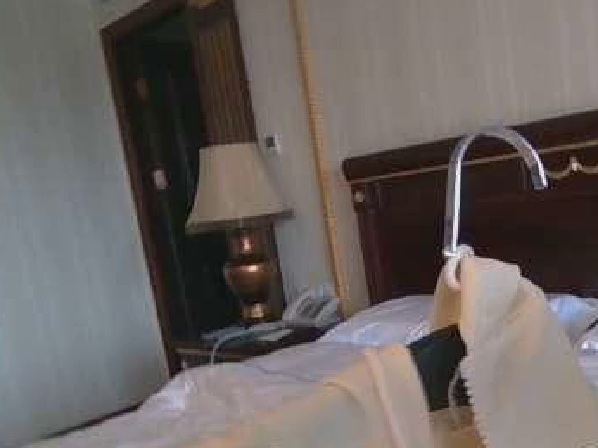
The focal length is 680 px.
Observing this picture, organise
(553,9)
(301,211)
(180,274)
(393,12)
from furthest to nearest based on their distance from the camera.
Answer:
1. (180,274)
2. (301,211)
3. (393,12)
4. (553,9)

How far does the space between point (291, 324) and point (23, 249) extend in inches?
66.91

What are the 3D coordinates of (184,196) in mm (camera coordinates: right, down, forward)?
(-636, -146, 4026)

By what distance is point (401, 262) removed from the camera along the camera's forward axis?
2476 millimetres

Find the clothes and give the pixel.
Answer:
(514, 386)

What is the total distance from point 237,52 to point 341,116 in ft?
2.19

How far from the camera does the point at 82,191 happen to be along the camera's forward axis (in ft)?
12.63

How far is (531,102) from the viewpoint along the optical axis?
81.11 inches

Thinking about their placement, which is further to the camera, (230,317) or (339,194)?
(230,317)

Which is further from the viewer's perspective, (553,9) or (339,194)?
(339,194)

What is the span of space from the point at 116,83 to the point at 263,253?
160.1 cm

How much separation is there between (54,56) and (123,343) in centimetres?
154.4

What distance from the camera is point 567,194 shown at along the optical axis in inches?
76.45

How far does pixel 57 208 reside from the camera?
376.1 centimetres

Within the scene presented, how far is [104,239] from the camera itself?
3905 mm

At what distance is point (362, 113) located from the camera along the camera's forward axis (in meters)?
2.60

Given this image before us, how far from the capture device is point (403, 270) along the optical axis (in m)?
2.48

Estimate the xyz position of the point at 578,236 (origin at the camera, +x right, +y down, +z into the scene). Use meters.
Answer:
(0.822, 0.031, 1.934)
